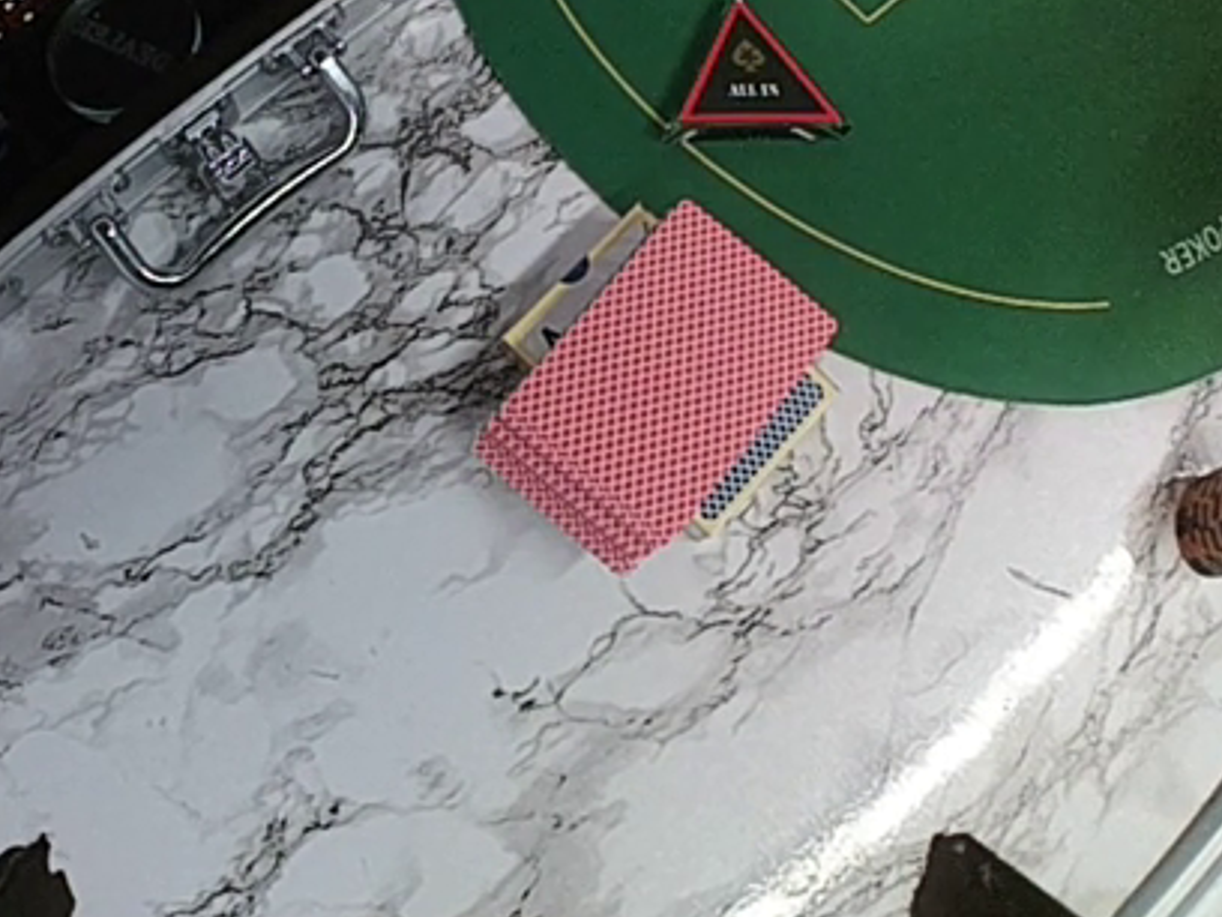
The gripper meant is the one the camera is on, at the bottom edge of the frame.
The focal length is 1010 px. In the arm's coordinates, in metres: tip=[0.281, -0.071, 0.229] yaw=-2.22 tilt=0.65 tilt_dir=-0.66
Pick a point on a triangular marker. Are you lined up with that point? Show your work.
Triangular marker: at (750, 85)
Where the gripper would land if lowered straight down: (487, 712)
Gap right in the picture ≈ 0.098 m
Gap up in the picture ≈ 0.213 m
Picture right, in the arm's axes = (cos(yaw), sin(yaw)) = (cos(-2.22), sin(-2.22)) = (-0.605, -0.797)
Picture up, in the arm's axes = (-sin(yaw), cos(yaw)) = (0.797, -0.605)
Move = gap right × picture right + gap up × picture up = 0.098 × (-0.605, -0.797) + 0.213 × (0.797, -0.605) = (0.110, -0.207) m
Target = tip + move = (0.281, -0.071) + (0.110, -0.207) = (0.391, -0.278) m
Length of the move = √(0.110² + (-0.207)²) = 0.234 m
Lined up (within 0.02 m)? 0.234 ≥ 0.02, so no
